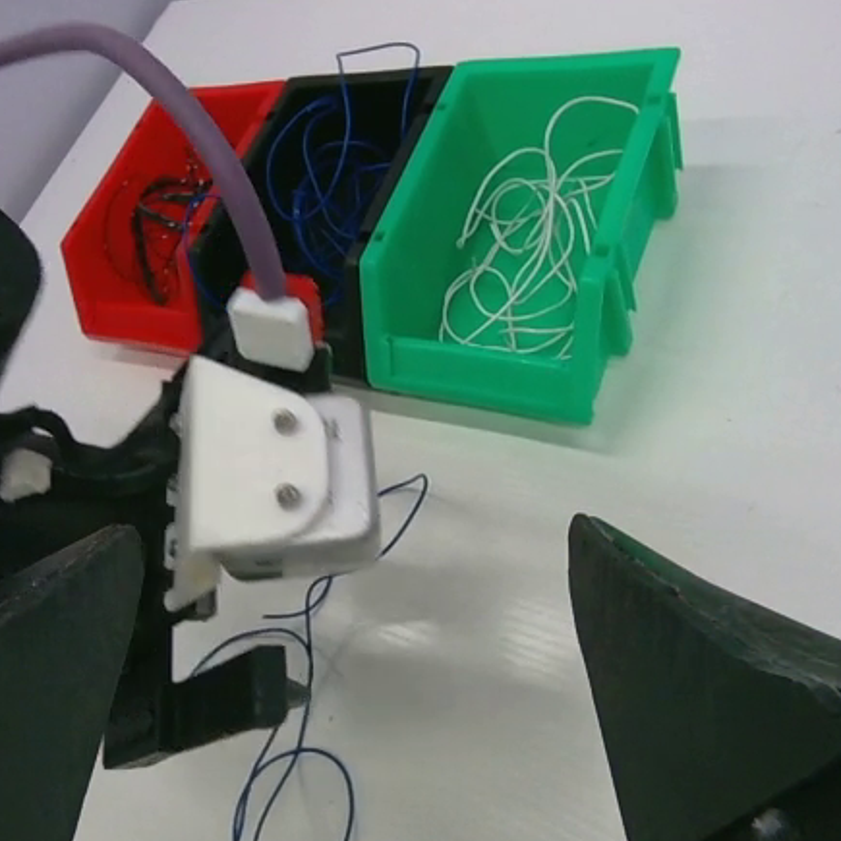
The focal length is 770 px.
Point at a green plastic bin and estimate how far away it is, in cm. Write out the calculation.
Pixel: (497, 107)
Edges: (486, 407), (550, 59)
Size in the image = √((550 − 486)² + (407 − 59)²) = 354 px
Actual size ≈ 18.4 cm
Depth = focal length × actual size / size in the image = 770 × 18.4 / 354 = 40.0 cm
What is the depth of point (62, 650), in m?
0.112
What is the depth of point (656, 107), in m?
0.347
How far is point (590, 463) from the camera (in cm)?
36.3
